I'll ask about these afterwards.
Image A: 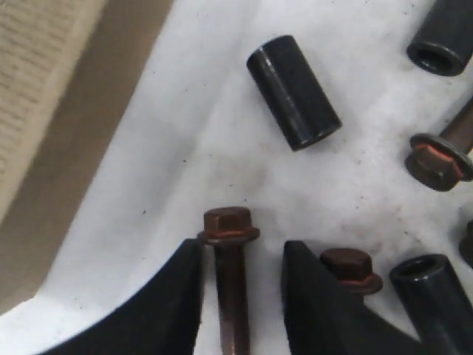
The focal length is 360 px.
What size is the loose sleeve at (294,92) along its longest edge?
Approx. 3.5 centimetres
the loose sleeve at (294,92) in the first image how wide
Approx. 1.6 centimetres
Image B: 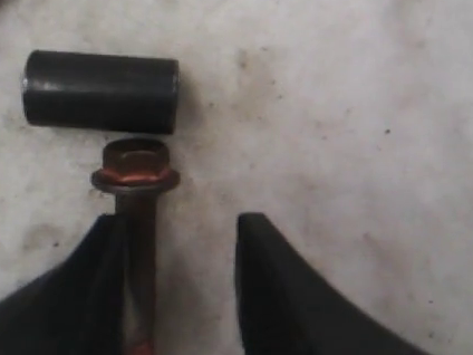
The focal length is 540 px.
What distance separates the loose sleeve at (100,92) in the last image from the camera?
Approx. 11.9 centimetres
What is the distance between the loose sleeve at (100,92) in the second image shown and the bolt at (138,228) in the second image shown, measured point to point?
Approx. 3.2 centimetres
